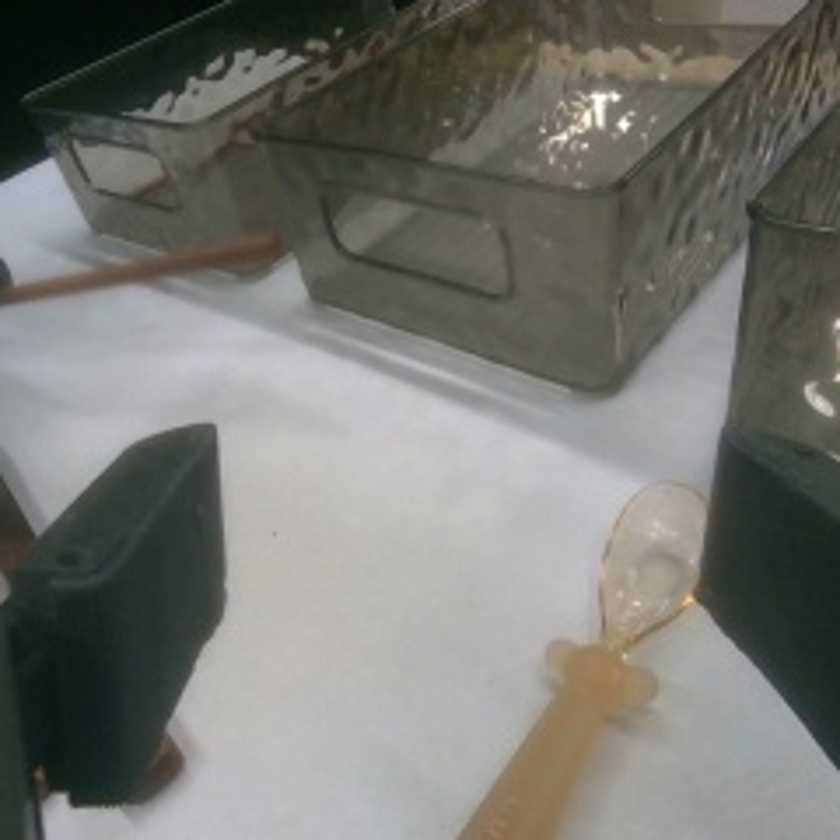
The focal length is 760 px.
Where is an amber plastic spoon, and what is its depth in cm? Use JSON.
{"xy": [631, 568], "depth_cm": 20.8}
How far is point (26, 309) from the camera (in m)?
0.383
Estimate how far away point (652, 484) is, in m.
0.227
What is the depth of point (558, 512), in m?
0.227
